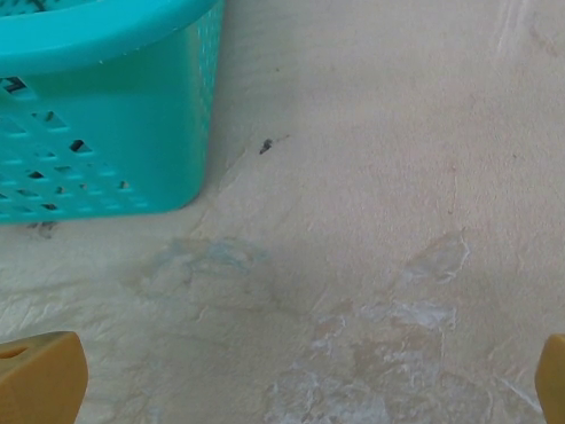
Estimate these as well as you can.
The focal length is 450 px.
1. Is the point at (437, 107) located more distant from the camera compared to the point at (42, 81)? Return a boolean.
true
2. What is the distance between the camera and the point at (13, 169) in cm?
13.7 centimeters
3. Which is nearest the camera out of the point at (359, 230) and the point at (409, 8)?
the point at (359, 230)
4. For this image, determine the depth of the point at (25, 63). (Unit: cm)
8.0 centimeters
5. Quick one: depth of the point at (458, 183) in cm?
17.9 centimeters
